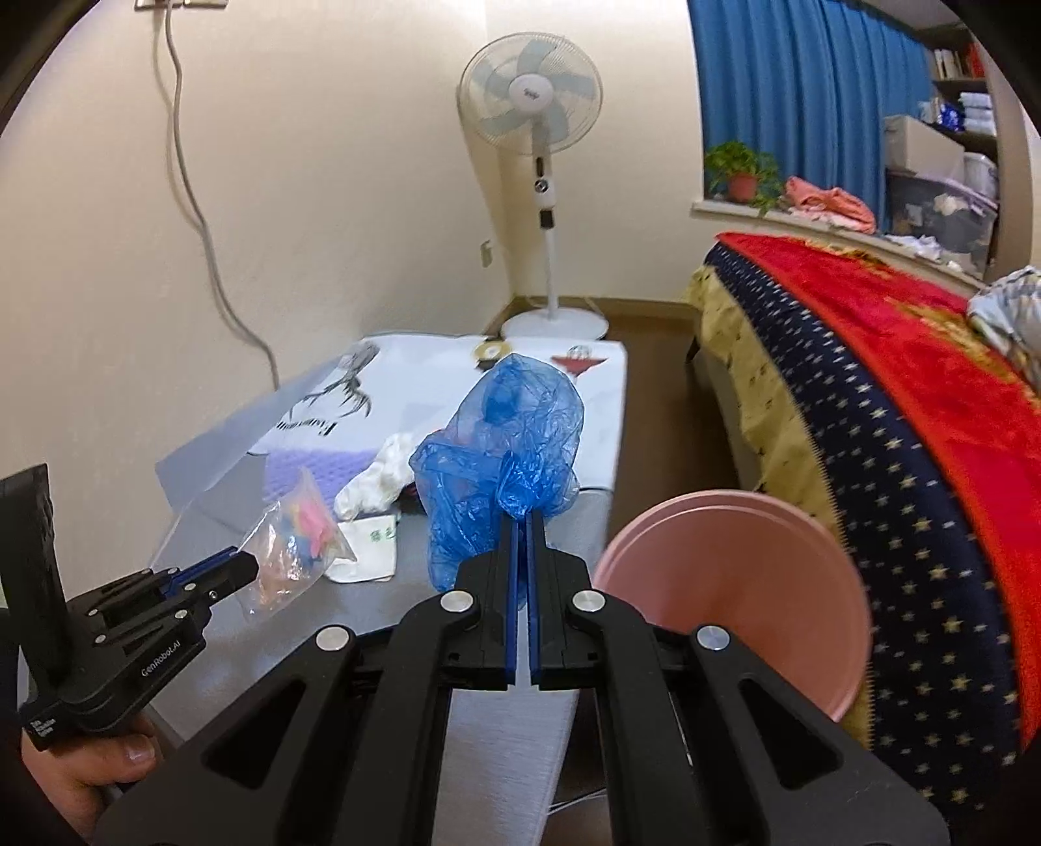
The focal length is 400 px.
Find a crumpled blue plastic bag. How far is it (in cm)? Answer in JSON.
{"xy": [502, 448], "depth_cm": 13.6}
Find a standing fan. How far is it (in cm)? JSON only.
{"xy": [540, 131], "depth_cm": 100.4}
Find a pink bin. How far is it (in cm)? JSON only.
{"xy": [734, 586], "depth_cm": 36.4}
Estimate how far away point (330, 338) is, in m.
0.630
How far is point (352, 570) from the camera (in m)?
0.305
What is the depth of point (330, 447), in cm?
45.6
